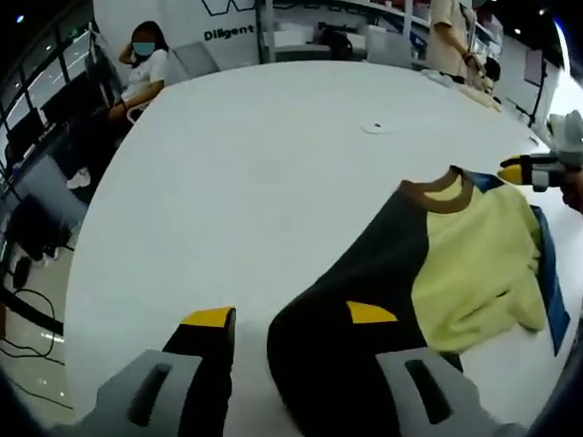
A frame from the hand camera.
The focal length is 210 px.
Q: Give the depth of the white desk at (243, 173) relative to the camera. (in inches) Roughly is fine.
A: 9in
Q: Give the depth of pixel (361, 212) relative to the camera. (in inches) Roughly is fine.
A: 8in
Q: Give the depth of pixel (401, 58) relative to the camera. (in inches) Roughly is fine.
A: 59in
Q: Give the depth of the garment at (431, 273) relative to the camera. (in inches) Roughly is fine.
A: 6in
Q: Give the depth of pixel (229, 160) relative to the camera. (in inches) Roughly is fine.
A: 10in
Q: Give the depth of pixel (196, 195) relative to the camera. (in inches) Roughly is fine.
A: 8in
